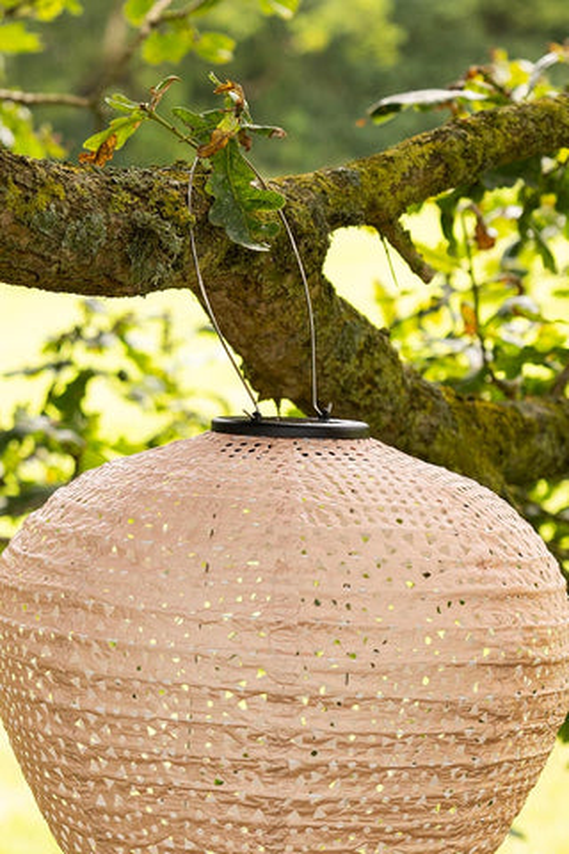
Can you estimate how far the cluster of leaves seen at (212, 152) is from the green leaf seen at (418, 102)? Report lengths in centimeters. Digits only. 42.8
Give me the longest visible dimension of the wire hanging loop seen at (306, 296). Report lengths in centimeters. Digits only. 16.5
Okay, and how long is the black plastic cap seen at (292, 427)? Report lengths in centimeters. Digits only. 8.6
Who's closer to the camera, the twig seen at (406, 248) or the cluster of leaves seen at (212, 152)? cluster of leaves
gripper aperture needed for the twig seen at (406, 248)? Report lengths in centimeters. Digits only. 1.1
